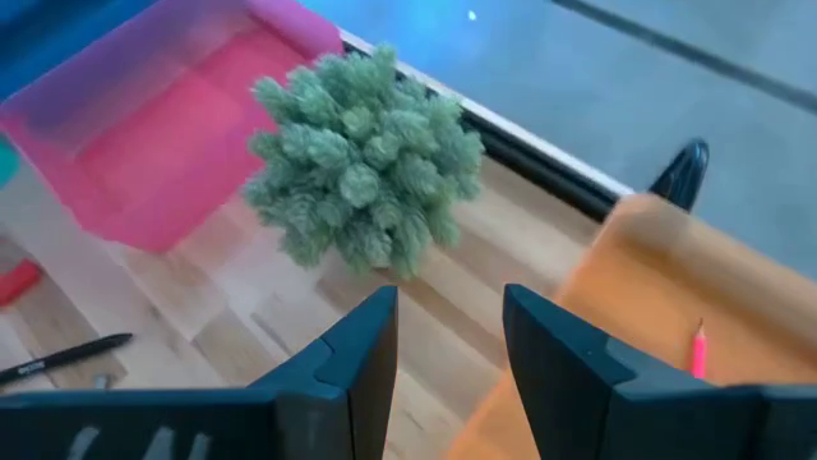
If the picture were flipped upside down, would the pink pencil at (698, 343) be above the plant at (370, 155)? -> yes
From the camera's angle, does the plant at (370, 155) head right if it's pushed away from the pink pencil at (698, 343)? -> no
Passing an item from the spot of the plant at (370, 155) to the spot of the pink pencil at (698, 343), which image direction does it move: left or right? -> right
